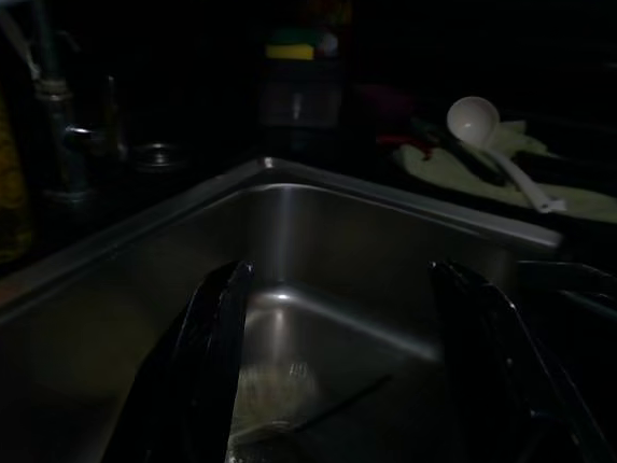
Between point [48, 277] and point [474, 139], the lens is nearest to point [48, 277].
From the viewpoint of this photo, point [144, 255] is 41.3 cm away.
The distance from the camera to point [134, 268] comes out to 40.4 cm.
